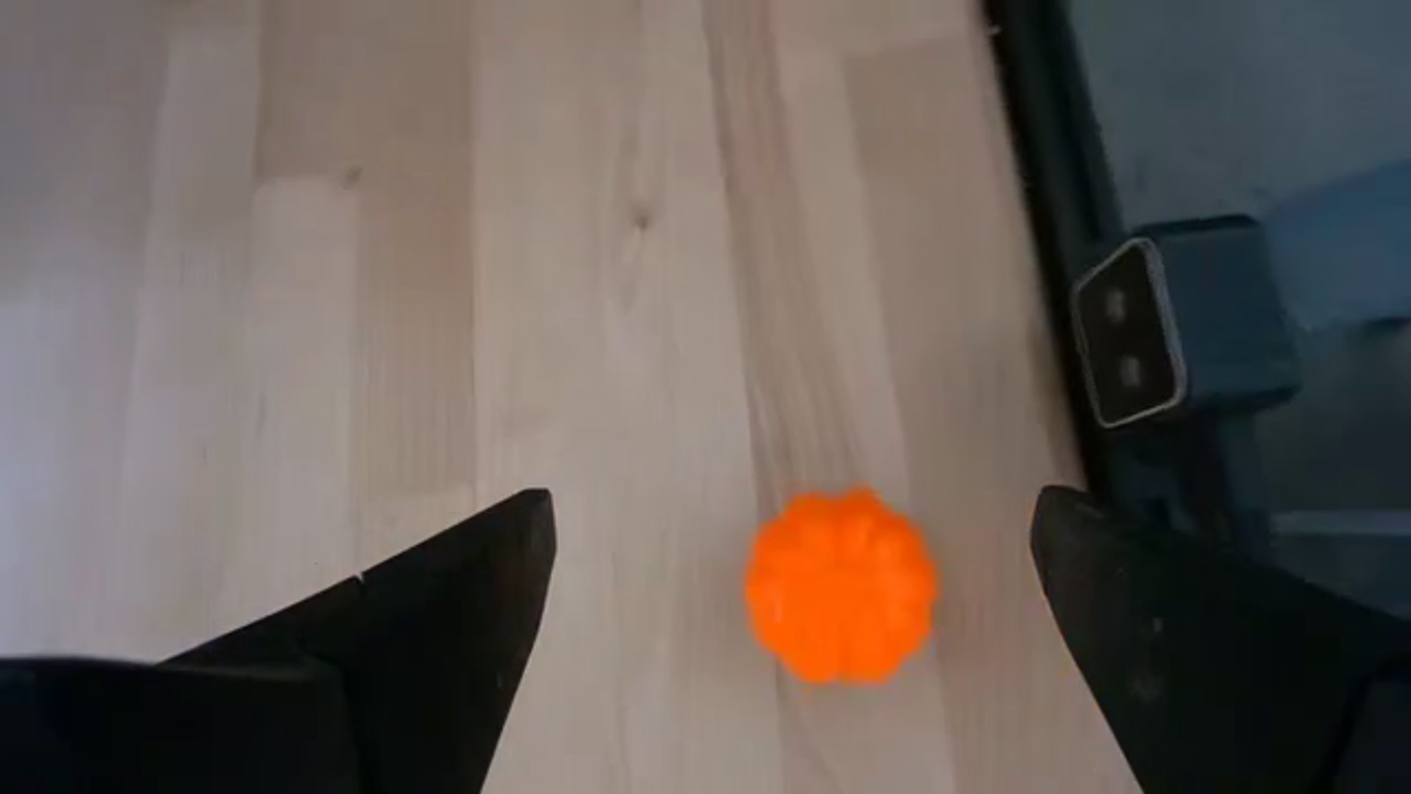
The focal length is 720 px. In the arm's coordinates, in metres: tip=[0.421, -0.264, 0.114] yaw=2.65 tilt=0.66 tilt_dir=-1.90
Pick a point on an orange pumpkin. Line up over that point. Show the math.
Orange pumpkin: pixel (841, 587)
Where the gripper would land: (790, 568)
Gap right in the image ≈ 0.013 m
Gap up in the image ≈ -0.005 m
Image right, in the arm's axes = (cos(yaw), sin(yaw)) = (cos(2.65), sin(2.65)) = (-0.882, 0.472)
Image up, in the arm's axes = (-sin(yaw), cos(yaw)) = (-0.472, -0.882)
Move = gap right × image right + gap up × image up = 0.013 × (-0.882, 0.472) + (-0.005) × (-0.472, -0.882) = (-0.009, 0.011) m
Target = tip + move = (0.421, -0.264) + (-0.009, 0.011) = (0.412, -0.253) m
Distance to move = √((-0.009)² + 0.011²) = 0.014 m
Lined up before the move (within 0.02 m)? 0.014 < 0.02, so yes
